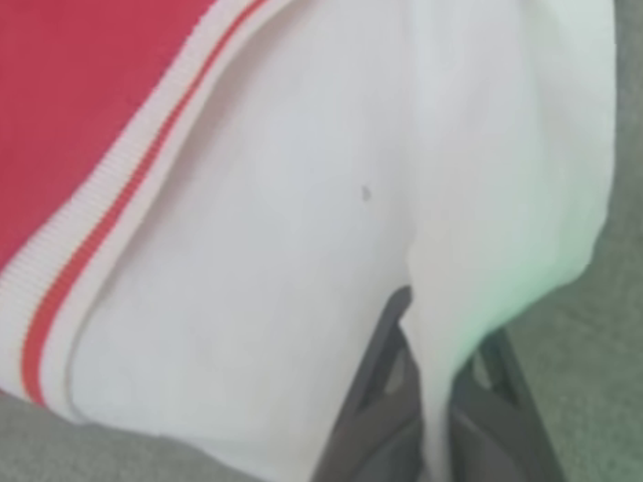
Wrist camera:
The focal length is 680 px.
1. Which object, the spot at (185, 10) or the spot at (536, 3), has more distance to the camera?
spot at (185, 10)
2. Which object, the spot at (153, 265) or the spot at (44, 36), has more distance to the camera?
spot at (44, 36)
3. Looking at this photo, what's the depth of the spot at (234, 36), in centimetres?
14
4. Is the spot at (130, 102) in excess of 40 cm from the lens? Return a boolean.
False
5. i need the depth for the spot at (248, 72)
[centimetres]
14
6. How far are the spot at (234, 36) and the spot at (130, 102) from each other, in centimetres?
3
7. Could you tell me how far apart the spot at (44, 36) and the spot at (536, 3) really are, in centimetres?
12
